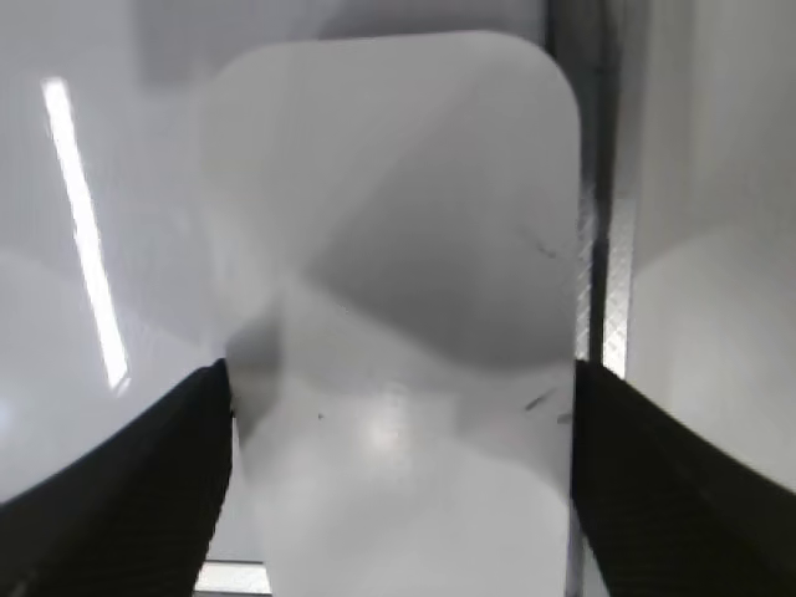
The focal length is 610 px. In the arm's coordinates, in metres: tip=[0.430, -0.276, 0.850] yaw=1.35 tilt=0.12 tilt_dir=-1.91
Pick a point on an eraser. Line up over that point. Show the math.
Eraser: at (398, 185)
Spot straight below the gripper: (395, 403)
Error right in the image ≈ 0.001 m
Error up in the image ≈ 0.043 m
Image right, in the arm's axes = (cos(yaw), sin(yaw)) = (cos(1.35), sin(1.35)) = (0.219, 0.976)
Image up, in the arm's axes = (-sin(yaw), cos(yaw)) = (-0.976, 0.219)
Move = error right · image right + error up · image up = 0.001 · (0.219, 0.976) + 0.043 · (-0.976, 0.219) = (-0.042, 0.010) m
Goal = tip + move = (0.430, -0.276) + (-0.042, 0.010) = (0.388, -0.266) m
Distance to move = √((-0.042)² + 0.010²) = 0.043 m
Lined up before the move (within 0.02 m)? 0.043 ≥ 0.02, so no
